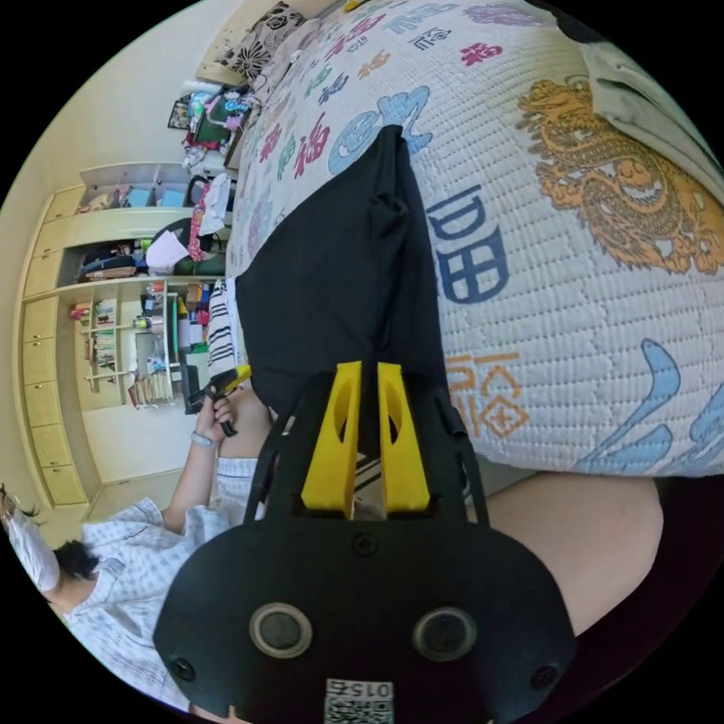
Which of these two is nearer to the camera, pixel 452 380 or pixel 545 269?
pixel 545 269

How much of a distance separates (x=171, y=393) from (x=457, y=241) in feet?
9.918

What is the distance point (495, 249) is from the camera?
5.48 inches

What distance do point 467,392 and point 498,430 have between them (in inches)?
1.63

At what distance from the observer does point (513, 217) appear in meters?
0.124

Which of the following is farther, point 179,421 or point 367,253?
point 179,421

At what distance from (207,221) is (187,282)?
1.323 m

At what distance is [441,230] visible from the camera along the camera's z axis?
6.71 inches

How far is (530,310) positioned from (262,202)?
714 millimetres

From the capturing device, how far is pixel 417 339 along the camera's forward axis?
194 millimetres

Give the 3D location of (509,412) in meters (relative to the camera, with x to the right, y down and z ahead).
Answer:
(0.112, 0.037, 0.147)

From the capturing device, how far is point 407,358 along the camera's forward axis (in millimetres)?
202

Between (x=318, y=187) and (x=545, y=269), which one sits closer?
(x=545, y=269)

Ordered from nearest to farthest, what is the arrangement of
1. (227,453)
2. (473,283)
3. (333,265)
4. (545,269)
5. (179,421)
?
(545,269) < (473,283) < (333,265) < (227,453) < (179,421)

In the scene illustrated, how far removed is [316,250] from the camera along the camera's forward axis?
0.261 meters

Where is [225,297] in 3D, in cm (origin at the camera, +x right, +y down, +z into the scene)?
(-55.2, -26.4, 79.7)

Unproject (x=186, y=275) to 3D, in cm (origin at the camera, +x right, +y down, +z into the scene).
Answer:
(-207.5, -104.1, 209.6)

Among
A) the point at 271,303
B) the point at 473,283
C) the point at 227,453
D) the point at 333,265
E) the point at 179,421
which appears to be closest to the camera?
the point at 473,283

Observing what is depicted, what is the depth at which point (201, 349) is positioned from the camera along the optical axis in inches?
96.22

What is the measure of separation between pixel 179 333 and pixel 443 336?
3.237 metres

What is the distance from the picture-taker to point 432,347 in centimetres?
18.4

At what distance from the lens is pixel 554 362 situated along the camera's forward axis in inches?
4.58

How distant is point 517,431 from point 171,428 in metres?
3.495
